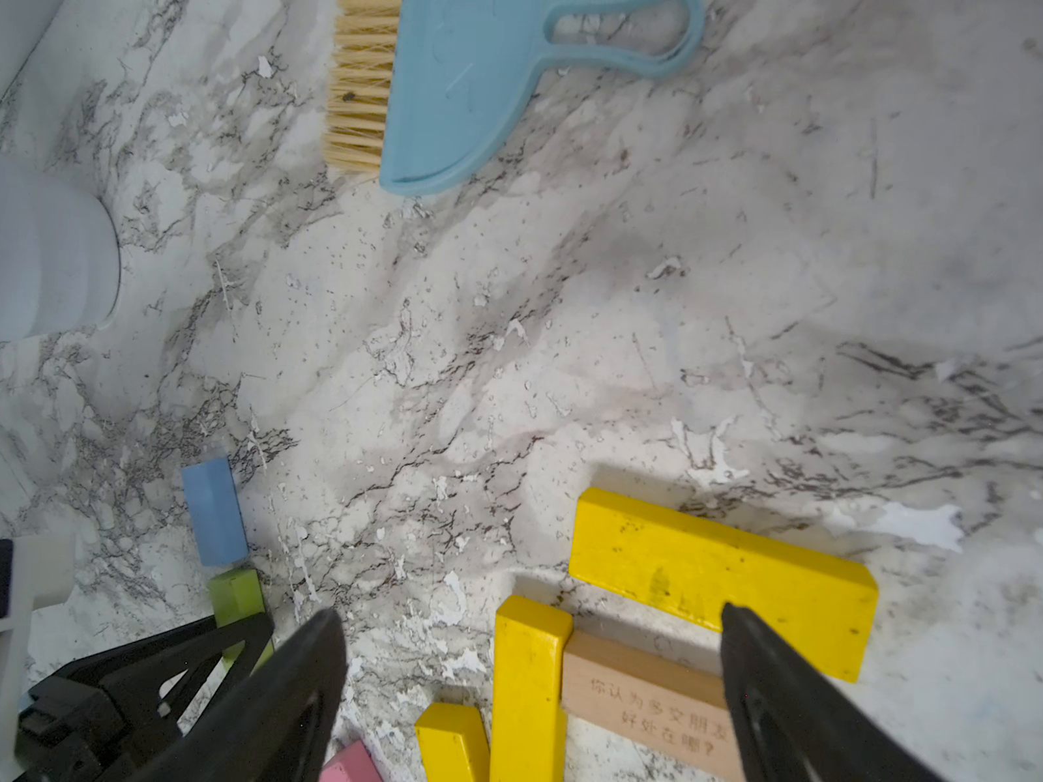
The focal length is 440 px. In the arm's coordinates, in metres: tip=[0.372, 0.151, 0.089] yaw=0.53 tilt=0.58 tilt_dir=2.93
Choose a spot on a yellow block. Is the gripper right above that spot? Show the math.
Yellow block: pixel (671, 560)
Going straight down, the gripper lands at: (608, 524)
Error right in the picture ≈ 0.022 m
Error up in the picture ≈ -0.008 m
Picture right, in the arm's axes = (cos(yaw), sin(yaw)) = (cos(0.53), sin(0.53)) = (0.863, 0.506)
Picture up, in the arm's axes = (-sin(yaw), cos(yaw)) = (-0.506, 0.863)
Move = error right × picture right + error up × picture up = 0.022 × (0.863, 0.506) + (-0.008) × (-0.506, 0.863) = (0.023, 0.004) m
Goal = tip + move = (0.372, 0.151) + (0.023, 0.004) = (0.395, 0.155) m
Distance to move = √(0.023² + 0.004²) = 0.023 m
Lined up (within 0.02 m)? 0.023 ≥ 0.02, so no
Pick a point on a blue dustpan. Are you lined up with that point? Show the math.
Blue dustpan: pixel (476, 50)
Going straight down, the gripper lands at: (608, 524)
Error right in the picture ≈ -0.057 m
Error up in the picture ≈ 0.166 m
Picture right, in the arm's axes = (cos(yaw), sin(yaw)) = (cos(0.53), sin(0.53)) = (0.863, 0.506)
Picture up, in the arm's axes = (-sin(yaw), cos(yaw)) = (-0.506, 0.863)
Move = error right × picture right + error up × picture up = -0.057 × (0.863, 0.506) + 0.166 × (-0.506, 0.863) = (-0.133, 0.114) m
Goal = tip + move = (0.372, 0.151) + (-0.133, 0.114) = (0.239, 0.265) m
Distance to move = √((-0.133)² + 0.114²) = 0.175 m
Lined up (within 0.02 m)? 0.175 ≥ 0.02, so no
